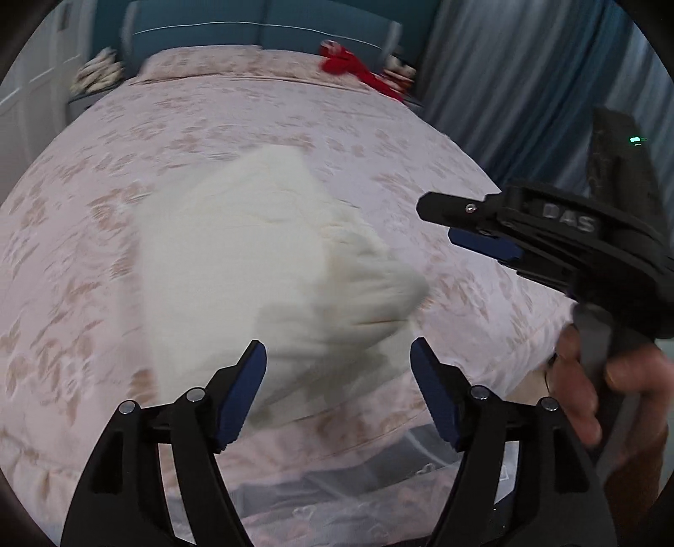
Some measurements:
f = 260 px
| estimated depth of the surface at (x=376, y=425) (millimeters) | 249 |
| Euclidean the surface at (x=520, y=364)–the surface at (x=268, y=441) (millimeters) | 428 |
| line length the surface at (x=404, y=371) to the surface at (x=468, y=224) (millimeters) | 227 |
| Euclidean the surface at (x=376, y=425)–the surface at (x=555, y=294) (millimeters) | 614 |
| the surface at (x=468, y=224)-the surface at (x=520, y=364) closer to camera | surface at (x=468, y=224) |
